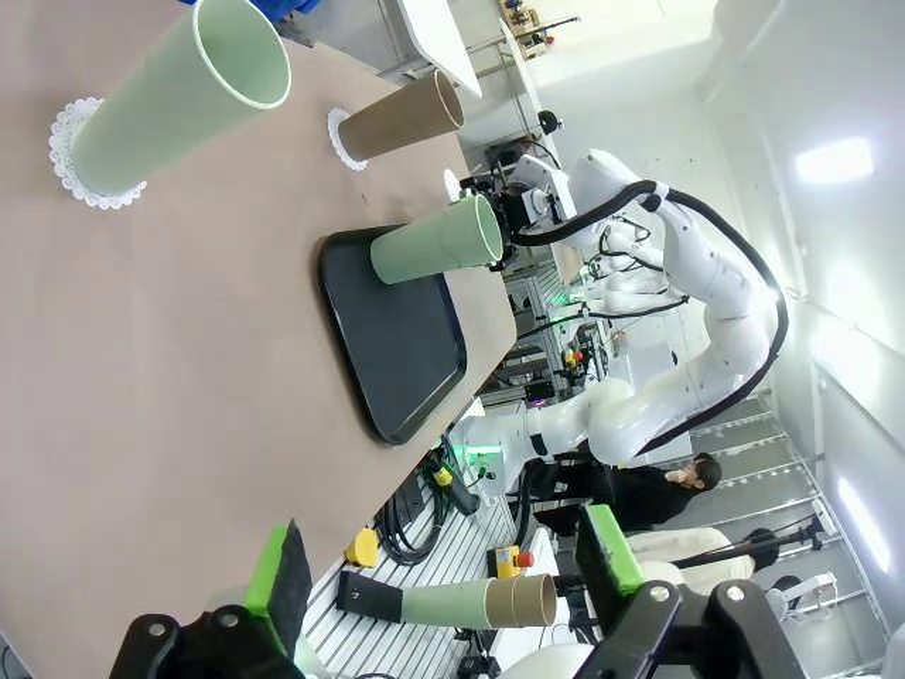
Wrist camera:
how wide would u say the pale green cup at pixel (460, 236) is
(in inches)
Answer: approximately 2.8 inches
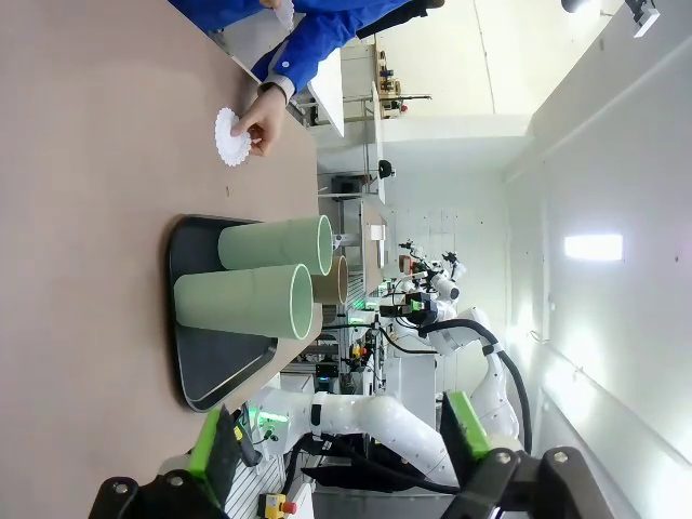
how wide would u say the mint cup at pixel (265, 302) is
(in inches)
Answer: approximately 2.8 inches
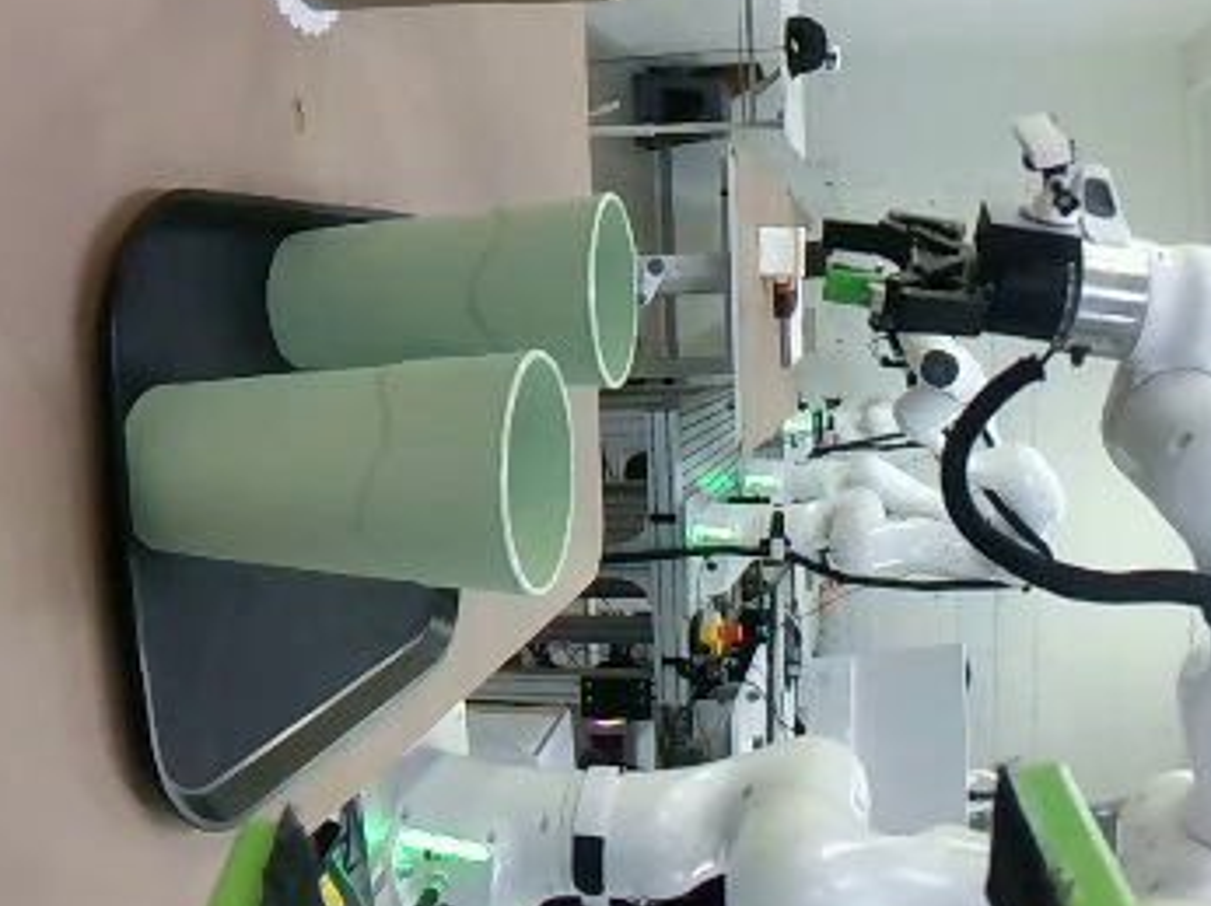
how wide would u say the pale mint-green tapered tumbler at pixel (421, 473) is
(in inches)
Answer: approximately 2.8 inches
